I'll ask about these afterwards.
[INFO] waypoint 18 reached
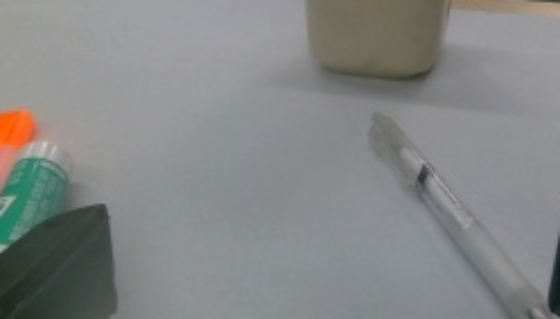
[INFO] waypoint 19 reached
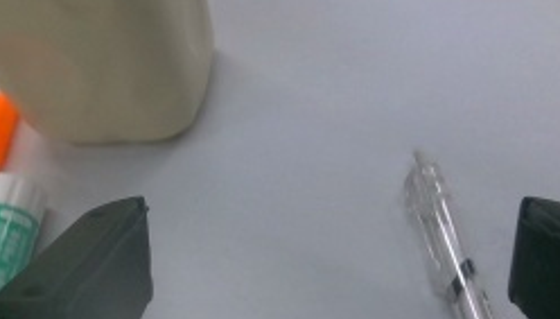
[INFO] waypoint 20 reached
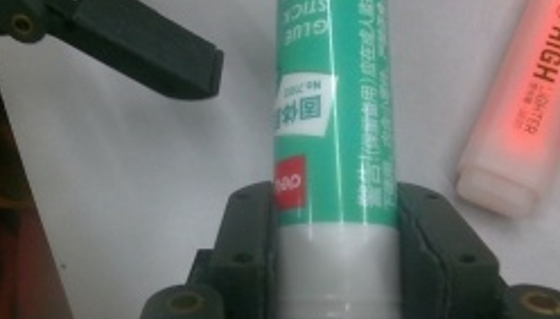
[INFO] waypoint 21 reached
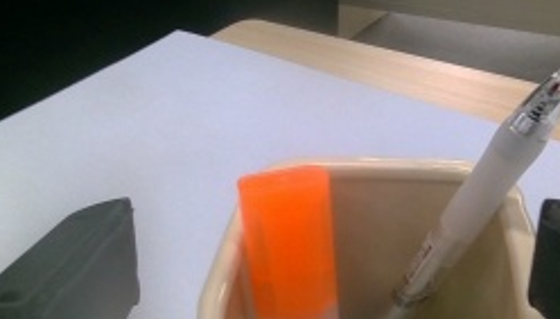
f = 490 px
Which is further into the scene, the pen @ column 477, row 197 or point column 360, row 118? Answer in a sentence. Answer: Of the pen @ column 477, row 197 and point column 360, row 118, the more distant from the viewpoint is point column 360, row 118.
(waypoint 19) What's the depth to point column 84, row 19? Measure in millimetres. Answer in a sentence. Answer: Seen from the camera, point column 84, row 19 lies at a depth of 165 mm.
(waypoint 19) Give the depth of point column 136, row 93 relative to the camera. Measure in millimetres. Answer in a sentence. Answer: From where the picture was taken, point column 136, row 93 is about 193 mm away.
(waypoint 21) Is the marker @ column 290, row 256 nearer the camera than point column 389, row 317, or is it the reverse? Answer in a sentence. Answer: Comparing the marker @ column 290, row 256 with point column 389, row 317, the nearer to the camera is the marker @ column 290, row 256.
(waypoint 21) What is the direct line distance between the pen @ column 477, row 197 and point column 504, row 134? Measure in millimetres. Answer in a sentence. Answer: distance from the pen @ column 477, row 197 to point column 504, row 134 is roughly 21 mm
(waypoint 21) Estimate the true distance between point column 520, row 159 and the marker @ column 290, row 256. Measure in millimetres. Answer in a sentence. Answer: distance from point column 520, row 159 to the marker @ column 290, row 256 is roughly 62 mm
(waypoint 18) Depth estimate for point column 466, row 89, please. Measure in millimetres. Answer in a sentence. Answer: The range from the camera to point column 466, row 89 is 287 mm.
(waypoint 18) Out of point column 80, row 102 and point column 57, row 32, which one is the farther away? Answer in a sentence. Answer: From the camera's viewpoint, the farther of point column 80, row 102 and point column 57, row 32 is point column 57, row 32.
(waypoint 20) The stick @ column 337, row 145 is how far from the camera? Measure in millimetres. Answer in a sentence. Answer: By my estimate, the stick @ column 337, row 145 is 78 mm from the camera.
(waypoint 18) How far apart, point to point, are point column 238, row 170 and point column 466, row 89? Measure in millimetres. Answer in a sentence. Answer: The segment joining point column 238, row 170 and point column 466, row 89 has a length of 146 mm.
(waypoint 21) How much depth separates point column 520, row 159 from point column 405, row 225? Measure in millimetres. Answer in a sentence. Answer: Relative to point column 520, row 159, point column 405, row 225 is further back by 41 mm.
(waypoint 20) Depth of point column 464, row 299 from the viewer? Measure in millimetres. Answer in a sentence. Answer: Relative to the camera, point column 464, row 299 sits at a depth of 66 mm.
